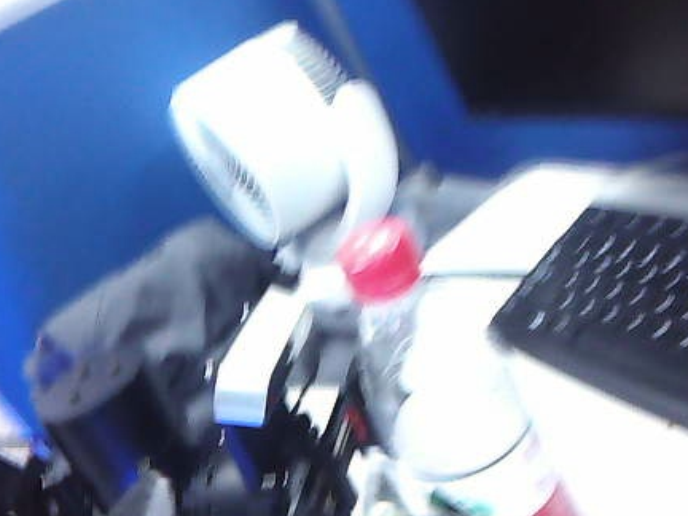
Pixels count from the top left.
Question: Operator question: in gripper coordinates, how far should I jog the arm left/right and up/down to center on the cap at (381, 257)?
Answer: Right by 2.5 cm, down by 8.9 cm

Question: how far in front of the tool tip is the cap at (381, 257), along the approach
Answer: 17.0 cm

